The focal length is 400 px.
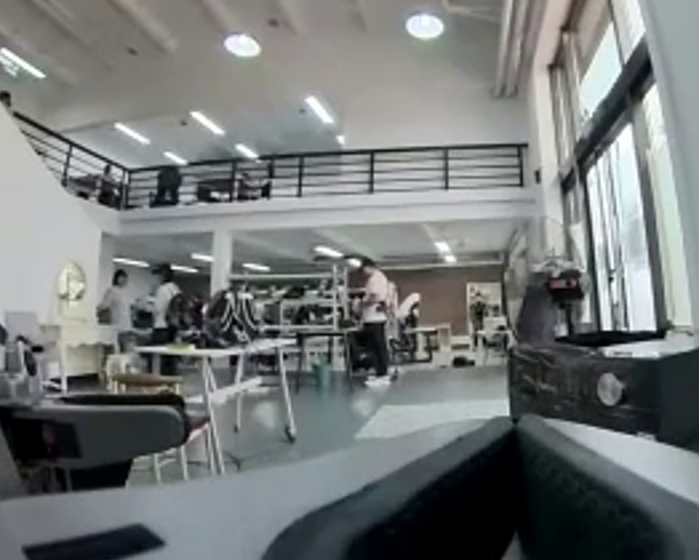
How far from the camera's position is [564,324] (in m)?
1.910

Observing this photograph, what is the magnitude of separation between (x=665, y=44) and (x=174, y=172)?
7.951 metres

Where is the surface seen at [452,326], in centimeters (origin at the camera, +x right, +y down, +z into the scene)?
(172.9, 84.2, 694.3)

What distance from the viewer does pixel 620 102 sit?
2.439 meters

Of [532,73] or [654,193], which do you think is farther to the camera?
[532,73]

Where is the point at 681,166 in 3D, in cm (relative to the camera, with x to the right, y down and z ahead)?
(146.2, -49.7, 133.7)

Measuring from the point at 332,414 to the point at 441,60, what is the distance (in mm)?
5710

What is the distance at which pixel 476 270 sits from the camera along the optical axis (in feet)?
22.380

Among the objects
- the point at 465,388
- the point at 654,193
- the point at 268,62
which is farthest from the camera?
the point at 268,62

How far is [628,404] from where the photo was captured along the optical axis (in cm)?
61.7

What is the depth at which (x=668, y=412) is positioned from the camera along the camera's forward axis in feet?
1.786

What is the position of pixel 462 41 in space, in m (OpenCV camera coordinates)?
(1.693, -4.115, 6.042)

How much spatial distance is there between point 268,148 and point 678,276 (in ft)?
21.745

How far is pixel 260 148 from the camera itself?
281.47 inches

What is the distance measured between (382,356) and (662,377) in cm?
484.8

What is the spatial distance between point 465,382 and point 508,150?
146.69 inches

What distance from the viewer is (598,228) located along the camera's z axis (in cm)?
341.4

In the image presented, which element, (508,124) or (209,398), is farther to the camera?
(508,124)

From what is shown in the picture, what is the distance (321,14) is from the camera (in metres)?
6.228

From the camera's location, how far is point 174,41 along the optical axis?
287.49 inches

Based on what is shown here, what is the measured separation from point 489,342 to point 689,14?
238.42 inches

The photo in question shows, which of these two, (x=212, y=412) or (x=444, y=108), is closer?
(x=212, y=412)

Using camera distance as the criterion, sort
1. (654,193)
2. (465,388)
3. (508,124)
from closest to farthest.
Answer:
1. (654,193)
2. (465,388)
3. (508,124)
